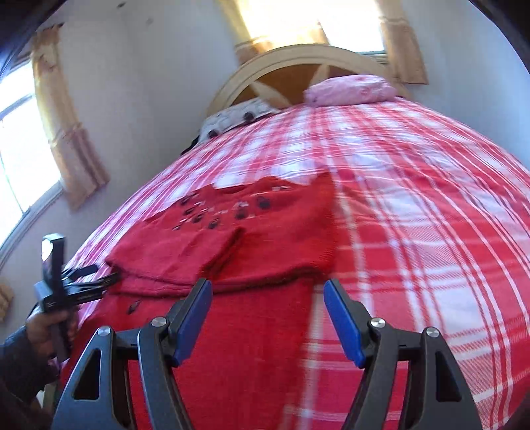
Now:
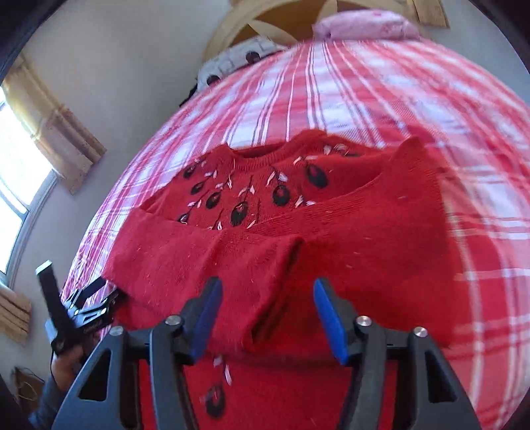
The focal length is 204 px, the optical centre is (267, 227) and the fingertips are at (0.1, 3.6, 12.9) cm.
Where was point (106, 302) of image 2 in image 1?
[102, 281]
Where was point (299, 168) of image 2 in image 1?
[254, 198]
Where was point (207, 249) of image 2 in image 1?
[188, 240]
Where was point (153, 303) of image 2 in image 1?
[144, 272]
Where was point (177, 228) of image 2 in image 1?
[170, 232]
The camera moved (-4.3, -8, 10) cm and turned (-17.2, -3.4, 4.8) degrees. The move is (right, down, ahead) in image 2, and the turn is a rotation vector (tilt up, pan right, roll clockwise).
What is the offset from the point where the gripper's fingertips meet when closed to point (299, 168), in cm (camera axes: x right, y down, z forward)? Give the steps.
Match in image 1: (254, 198)
Lens distortion: small
Without the rotation = (254, 198) rotated by (17.2, 3.4, -4.8) degrees = (260, 132)
Parallax in x = 260 − 299 = -39 px
Pixels from centre = 260 − 267 = -7 px
Depth = (focal length × move right − pixels from centre × move ahead) ÷ parallax = (204 × (-4.3) − (-7) × 10) ÷ (-39) = (-877.2 − (-70)) ÷ (-39) = -807.2 ÷ (-39) = 20.7 cm
Right of the camera ≈ 3.4 cm
Down from the camera ≈ -6.2 cm
From the fingertips = (right, down, depth) − fingertips = (3.4, -6.2, 20.7) − (0.1, 3.6, 12.9) = (3.3, -9.8, 7.8) cm
Is that point where the fingertips would close? no
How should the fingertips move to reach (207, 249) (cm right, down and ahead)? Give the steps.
Match in image 1: (188, 240)
Lens distortion: small
Without the rotation = (188, 240) rotated by (17.2, 3.4, -4.8) degrees = (199, 184)
Parallax in y = 184 − 249 = -65 px
Pixels from centre = 184 − 227 = -43 px
Depth = (focal length × move down − pixels from centre × move ahead) ÷ parallax = (204 × (-8) − (-43) × 10) ÷ (-65) = (-1632 − (-430)) ÷ (-65) = -1202 ÷ (-65) = 18.5 cm
Right of the camera ≈ -5.6 cm
Down from the camera ≈ 2.1 cm
From the fingertips = (right, down, depth) − fingertips = (-5.6, 2.1, 18.5) − (0.1, 3.6, 12.9) = (-5.7, -1.5, 5.6) cm
Is that point where the fingertips would close? no
